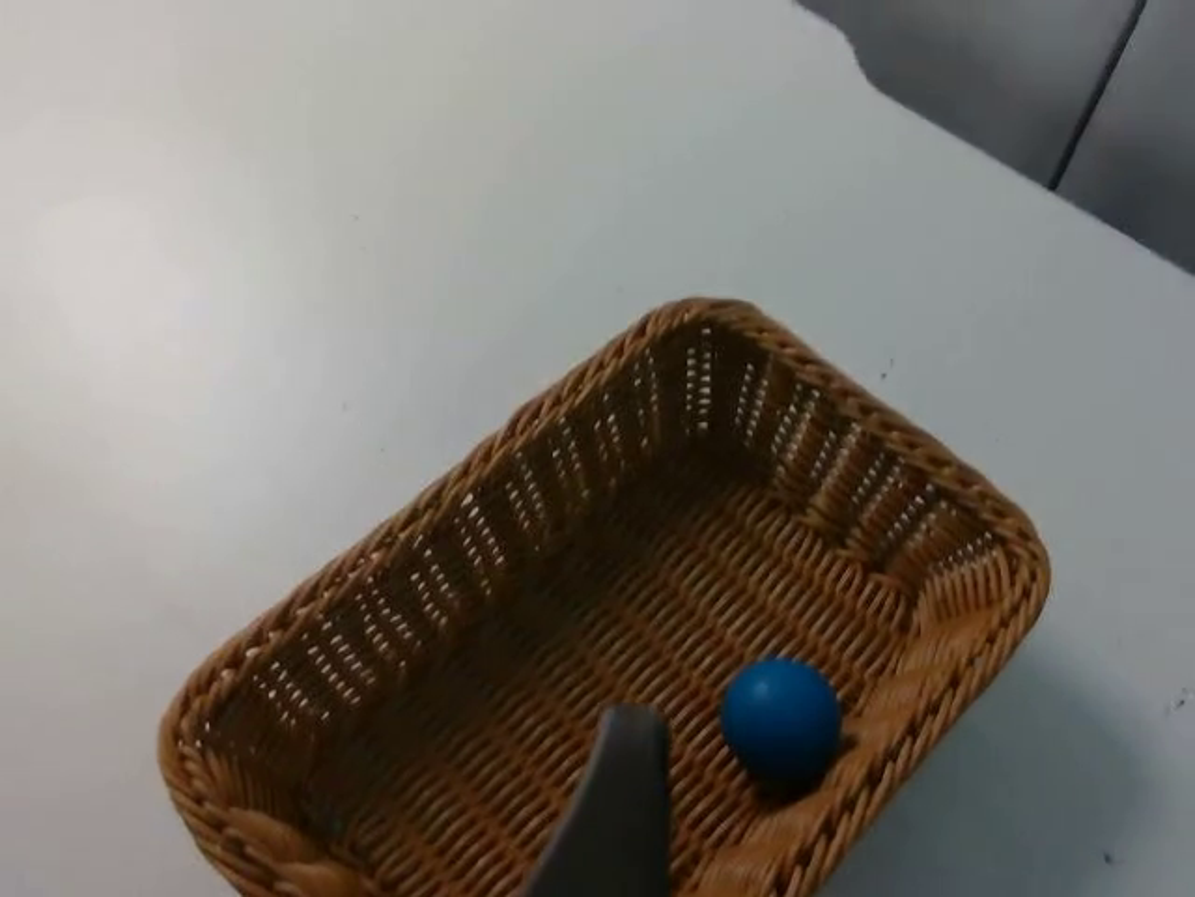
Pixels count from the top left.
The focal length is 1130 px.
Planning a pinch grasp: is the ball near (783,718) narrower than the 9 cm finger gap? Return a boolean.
True
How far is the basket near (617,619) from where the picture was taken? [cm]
48.1
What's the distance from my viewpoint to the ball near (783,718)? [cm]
41.6
